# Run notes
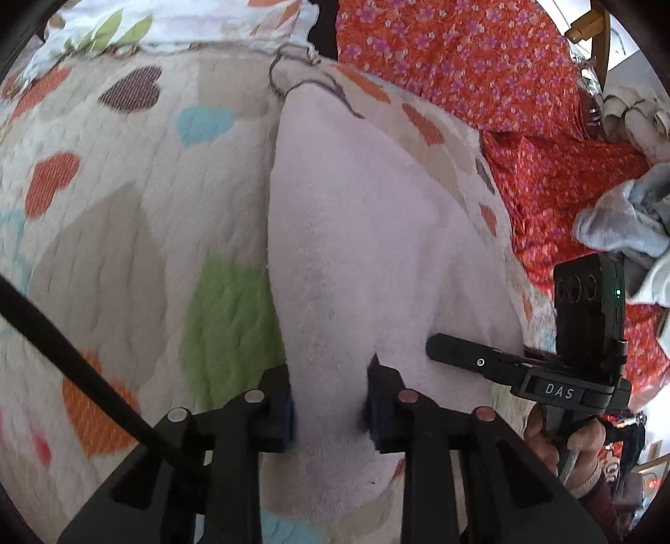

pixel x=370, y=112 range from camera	27.3 centimeters
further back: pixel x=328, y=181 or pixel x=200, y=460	pixel x=328, y=181
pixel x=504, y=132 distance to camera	46.6 centimeters
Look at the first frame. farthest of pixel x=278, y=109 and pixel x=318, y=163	pixel x=278, y=109
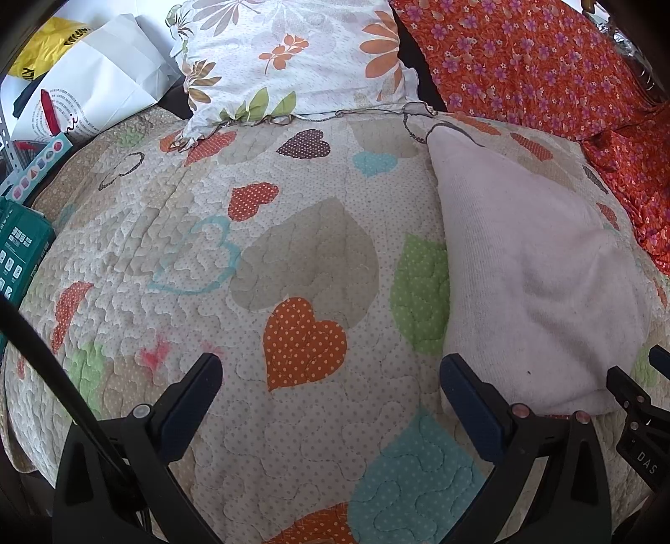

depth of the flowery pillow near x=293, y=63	28.8 centimeters
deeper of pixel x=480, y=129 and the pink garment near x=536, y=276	pixel x=480, y=129
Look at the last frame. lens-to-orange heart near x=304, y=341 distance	15.8 centimeters
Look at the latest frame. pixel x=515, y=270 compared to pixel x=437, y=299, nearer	pixel x=515, y=270
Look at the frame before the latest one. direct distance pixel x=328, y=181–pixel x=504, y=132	63.5 centimeters
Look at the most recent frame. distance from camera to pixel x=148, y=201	26.1 centimeters
